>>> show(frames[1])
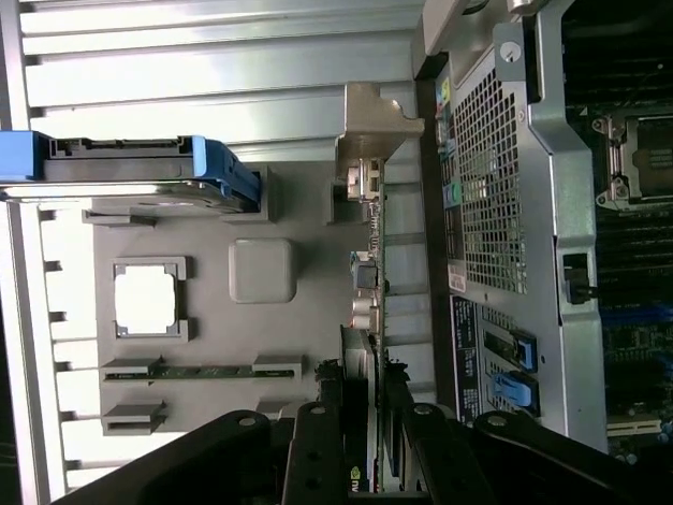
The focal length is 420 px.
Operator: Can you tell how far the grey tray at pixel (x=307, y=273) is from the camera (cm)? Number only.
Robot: 32.6
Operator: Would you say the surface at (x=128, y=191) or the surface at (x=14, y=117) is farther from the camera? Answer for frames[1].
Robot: surface at (x=14, y=117)
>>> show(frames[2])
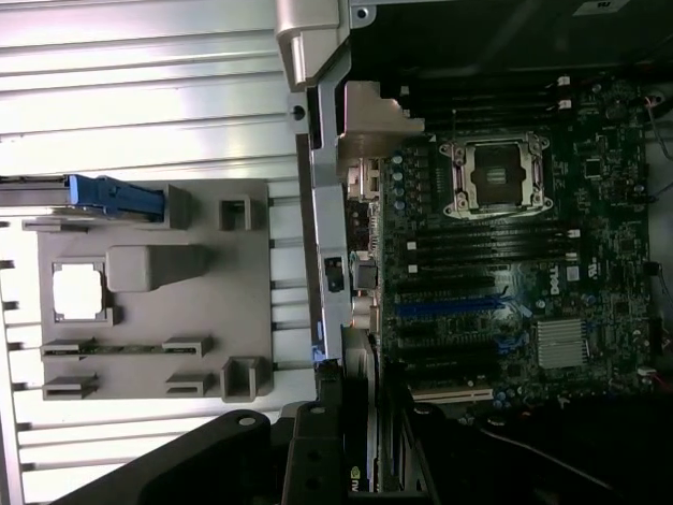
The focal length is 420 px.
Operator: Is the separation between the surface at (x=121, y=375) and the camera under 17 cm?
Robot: No.
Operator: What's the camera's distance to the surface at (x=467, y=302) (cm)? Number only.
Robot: 38.8
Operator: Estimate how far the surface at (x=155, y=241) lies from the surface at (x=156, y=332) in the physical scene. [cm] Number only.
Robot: 8.7
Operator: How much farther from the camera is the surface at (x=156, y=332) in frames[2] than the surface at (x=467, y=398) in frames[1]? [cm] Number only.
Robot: 8.4
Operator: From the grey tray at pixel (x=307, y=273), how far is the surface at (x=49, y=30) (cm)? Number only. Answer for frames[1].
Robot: 27.7
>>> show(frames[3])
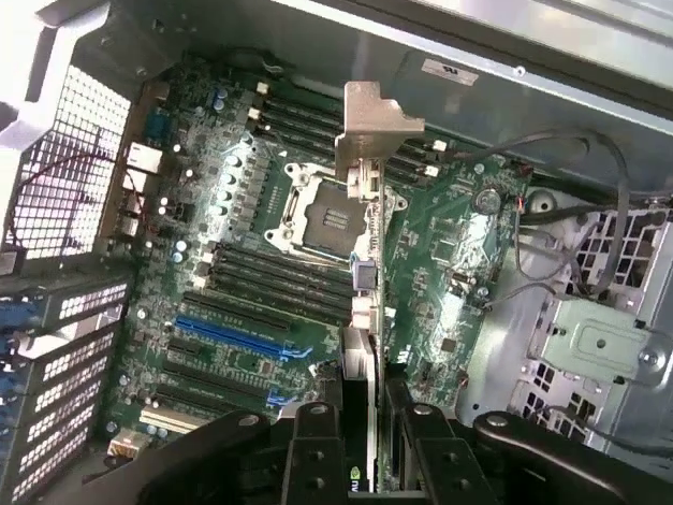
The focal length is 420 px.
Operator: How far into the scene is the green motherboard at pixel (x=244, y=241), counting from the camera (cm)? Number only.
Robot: 34.2
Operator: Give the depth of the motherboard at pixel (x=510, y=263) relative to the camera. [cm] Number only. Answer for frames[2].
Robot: 38.8
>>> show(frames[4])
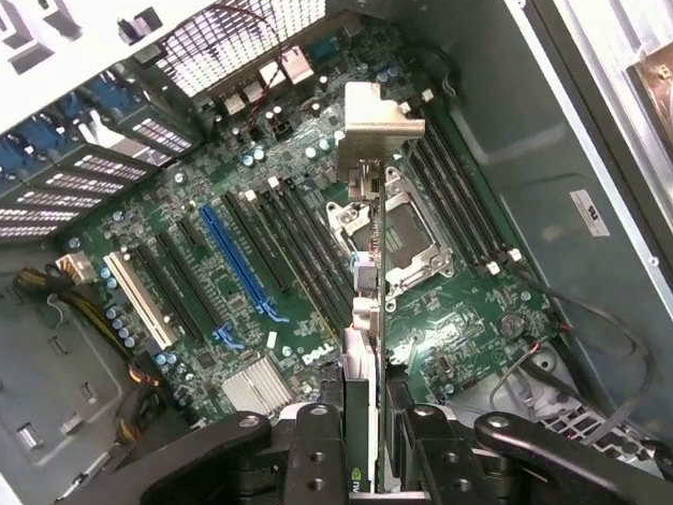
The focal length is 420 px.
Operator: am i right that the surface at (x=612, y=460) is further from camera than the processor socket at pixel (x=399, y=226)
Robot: No.
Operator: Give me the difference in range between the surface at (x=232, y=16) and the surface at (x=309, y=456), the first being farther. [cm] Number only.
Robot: 14.9
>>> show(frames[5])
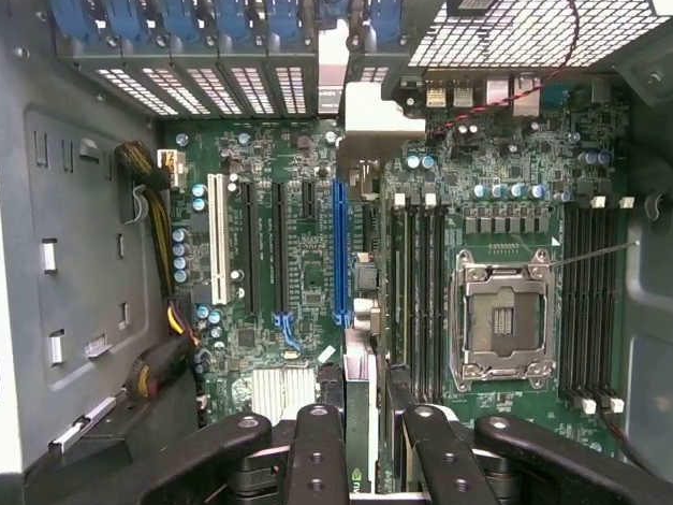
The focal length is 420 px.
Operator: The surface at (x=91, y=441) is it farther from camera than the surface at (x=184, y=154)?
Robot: No.
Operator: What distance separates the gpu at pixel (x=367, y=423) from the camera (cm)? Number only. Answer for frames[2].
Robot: 13.5
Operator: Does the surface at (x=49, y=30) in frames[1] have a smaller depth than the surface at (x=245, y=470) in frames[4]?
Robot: No.
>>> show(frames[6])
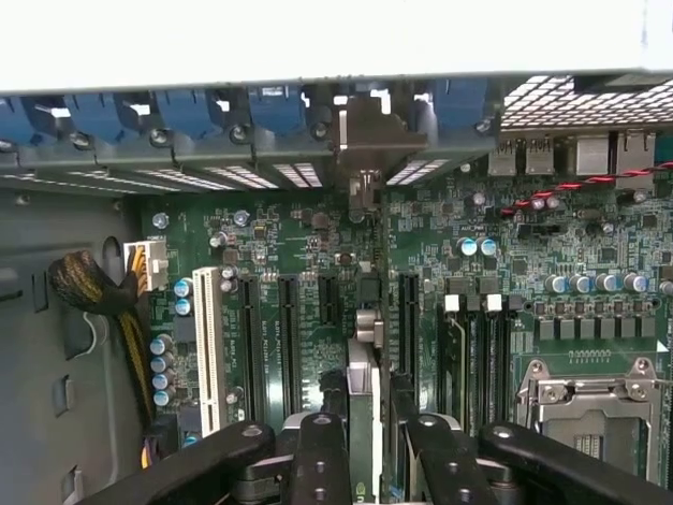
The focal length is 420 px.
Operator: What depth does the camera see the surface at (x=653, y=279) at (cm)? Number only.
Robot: 21.5
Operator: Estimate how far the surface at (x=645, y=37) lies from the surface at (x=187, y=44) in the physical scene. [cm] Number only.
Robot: 7.0
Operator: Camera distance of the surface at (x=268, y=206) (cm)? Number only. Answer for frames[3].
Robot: 34.1
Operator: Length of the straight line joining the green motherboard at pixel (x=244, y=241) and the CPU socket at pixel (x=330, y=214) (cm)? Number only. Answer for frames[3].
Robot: 7.3
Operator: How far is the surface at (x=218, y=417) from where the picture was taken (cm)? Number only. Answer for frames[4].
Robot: 34.9
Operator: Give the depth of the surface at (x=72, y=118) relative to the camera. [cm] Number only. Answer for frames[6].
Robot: 9.5
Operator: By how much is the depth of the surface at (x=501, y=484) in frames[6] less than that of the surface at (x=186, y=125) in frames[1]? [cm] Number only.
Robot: 23.6
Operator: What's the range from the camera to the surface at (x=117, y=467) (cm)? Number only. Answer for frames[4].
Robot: 24.3
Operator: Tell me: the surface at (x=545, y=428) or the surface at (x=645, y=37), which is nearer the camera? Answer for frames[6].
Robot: surface at (x=645, y=37)
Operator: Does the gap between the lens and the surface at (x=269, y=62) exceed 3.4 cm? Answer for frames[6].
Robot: Yes.
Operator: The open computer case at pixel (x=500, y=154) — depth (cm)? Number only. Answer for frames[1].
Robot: 20.8
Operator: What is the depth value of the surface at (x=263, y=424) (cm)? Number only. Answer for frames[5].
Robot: 10.0
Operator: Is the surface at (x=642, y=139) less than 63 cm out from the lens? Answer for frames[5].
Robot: Yes.
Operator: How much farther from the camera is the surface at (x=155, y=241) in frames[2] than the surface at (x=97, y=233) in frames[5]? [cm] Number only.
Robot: 19.2
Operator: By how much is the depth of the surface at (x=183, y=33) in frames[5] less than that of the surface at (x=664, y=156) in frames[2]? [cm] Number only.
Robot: 22.1
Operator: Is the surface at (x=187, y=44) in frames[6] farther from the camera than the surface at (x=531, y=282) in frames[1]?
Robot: No.
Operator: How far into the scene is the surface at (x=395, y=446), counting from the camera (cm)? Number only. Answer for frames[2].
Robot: 11.6
